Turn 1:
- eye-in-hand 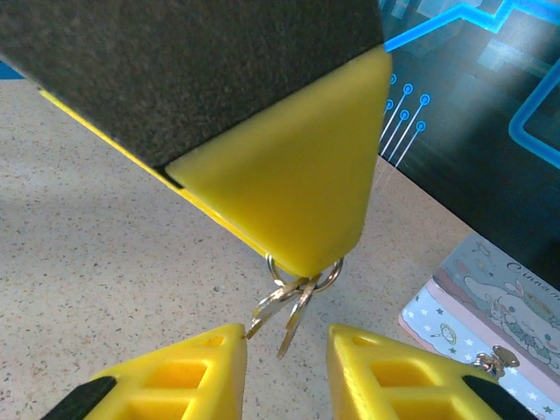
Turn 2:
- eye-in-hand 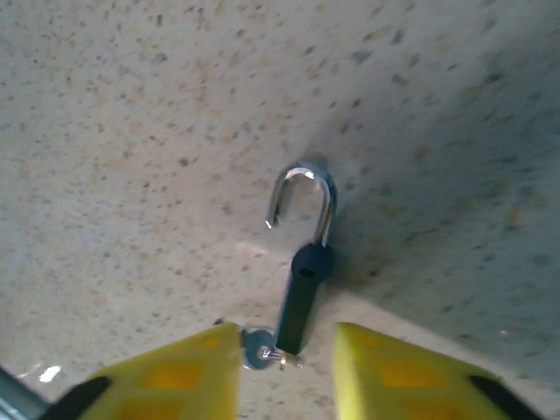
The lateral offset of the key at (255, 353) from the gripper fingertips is 0.011 metres to the left.
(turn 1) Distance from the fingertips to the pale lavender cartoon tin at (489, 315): 0.279 metres.
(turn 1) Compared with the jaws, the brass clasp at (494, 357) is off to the right.
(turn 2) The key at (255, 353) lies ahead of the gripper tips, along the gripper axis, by 0.025 metres.
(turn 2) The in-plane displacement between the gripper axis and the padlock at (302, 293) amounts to 0.005 metres to the right and 0.006 metres up.
